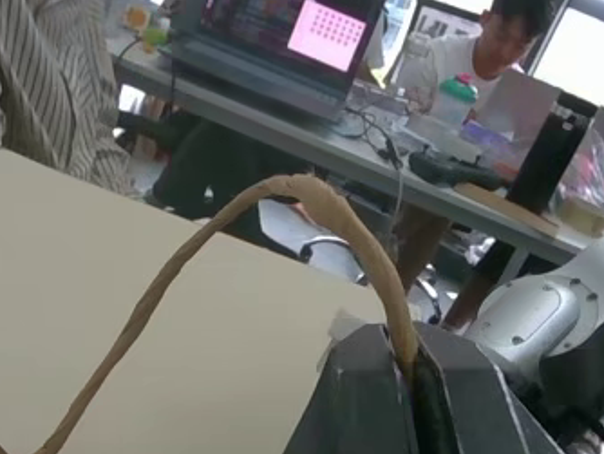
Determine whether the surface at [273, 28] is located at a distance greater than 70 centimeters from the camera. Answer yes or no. yes
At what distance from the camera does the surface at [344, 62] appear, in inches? I'd say 43.7 inches.
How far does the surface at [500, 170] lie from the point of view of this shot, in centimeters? The depth is 112.5 centimeters.
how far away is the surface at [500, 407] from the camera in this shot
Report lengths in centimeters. Its depth is about 7.0 centimeters.
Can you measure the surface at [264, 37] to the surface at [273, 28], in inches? It comes to 0.7 inches.
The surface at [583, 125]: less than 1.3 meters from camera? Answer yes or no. yes
